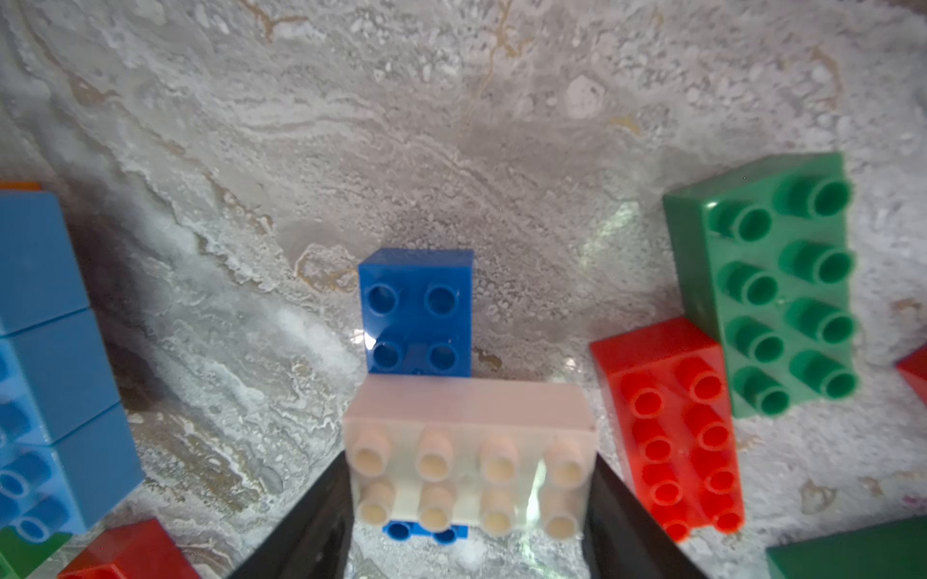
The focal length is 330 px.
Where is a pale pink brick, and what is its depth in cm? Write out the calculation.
Position in the image: (471, 416)
Edge pixels: (345, 451), (594, 462)
Size in the image = sqrt((594 - 345)**2 + (462 - 451)**2) = 249 px
Actual size ~ 6.3 cm
Distance from the camera = focal length * actual size / size in the image = 330 * 6.3 / 249 = 8.3 cm
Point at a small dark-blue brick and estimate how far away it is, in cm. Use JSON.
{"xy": [416, 311], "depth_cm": 9.3}
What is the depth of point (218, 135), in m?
0.100
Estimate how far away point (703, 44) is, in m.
0.086
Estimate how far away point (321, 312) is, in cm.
11.6
